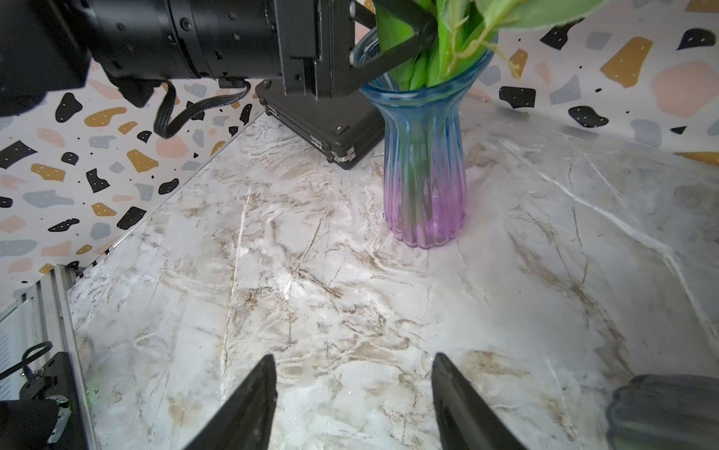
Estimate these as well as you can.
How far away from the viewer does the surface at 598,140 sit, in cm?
Estimated at 35.5 cm.
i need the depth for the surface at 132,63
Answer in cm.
Approximately 14.6 cm.
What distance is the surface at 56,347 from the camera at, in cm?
It's about 41.1 cm away.
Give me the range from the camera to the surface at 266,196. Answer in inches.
Estimated at 18.1 in.
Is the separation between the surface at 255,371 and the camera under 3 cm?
No
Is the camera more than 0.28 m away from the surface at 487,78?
Yes
